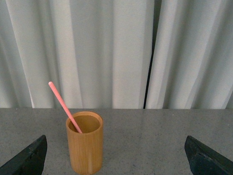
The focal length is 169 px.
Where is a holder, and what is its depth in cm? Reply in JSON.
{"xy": [85, 146], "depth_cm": 34.0}
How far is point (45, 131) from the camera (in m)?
0.53
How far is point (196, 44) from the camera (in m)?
0.52
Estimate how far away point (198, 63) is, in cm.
54.0
